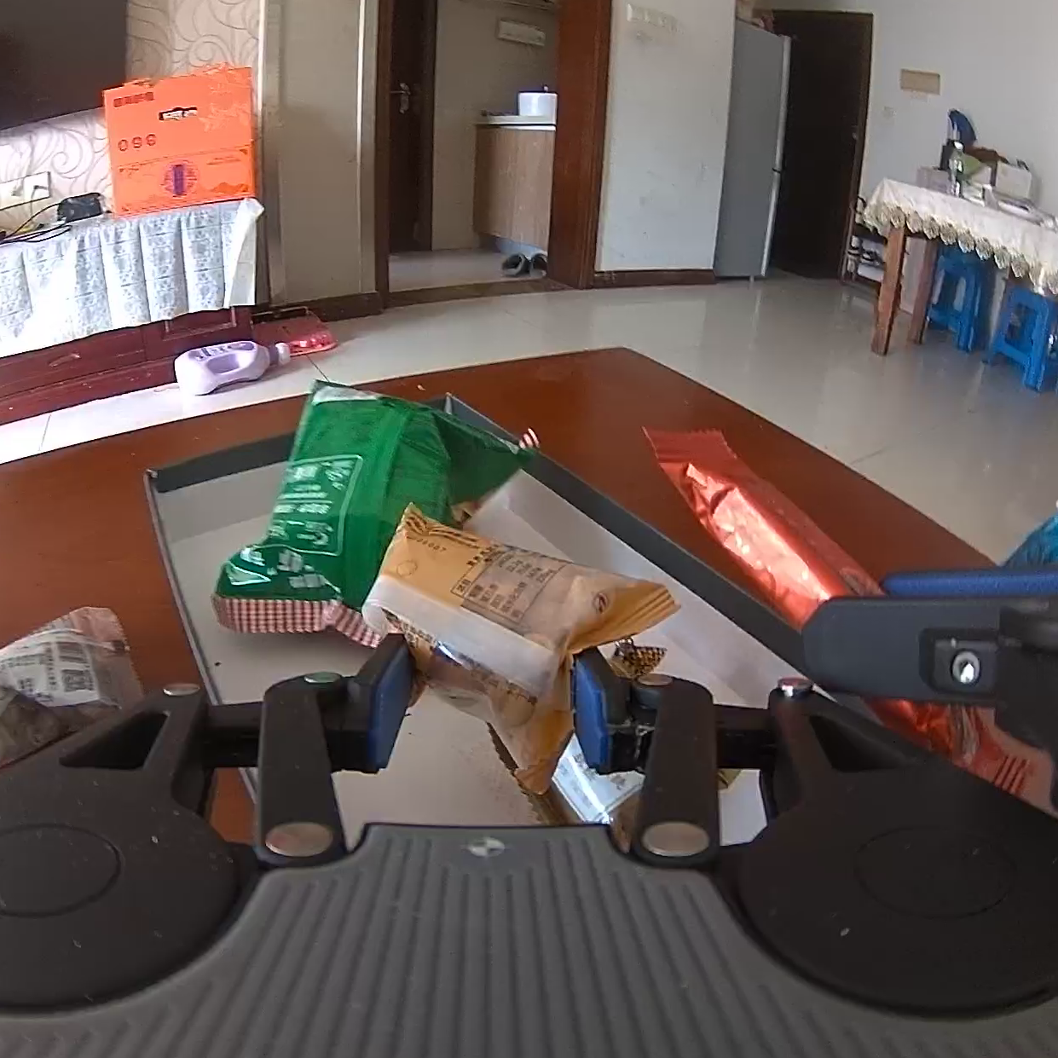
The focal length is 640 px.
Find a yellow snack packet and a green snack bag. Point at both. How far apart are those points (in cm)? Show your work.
Yellow snack packet: at (492, 621), depth ≈ 13.3 cm
Green snack bag: at (369, 456), depth ≈ 22.3 cm
Gap in the image plane ≈ 5.9 cm
Depth gap = 22.3 − 13.3 = 9.0 cm
Straight-line distance = √(gap in the image plane² + depth gap²) = √(5.9² + 9.0²) = 10.8 cm
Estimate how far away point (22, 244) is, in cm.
128.0
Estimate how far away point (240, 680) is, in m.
0.217
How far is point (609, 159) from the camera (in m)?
2.552
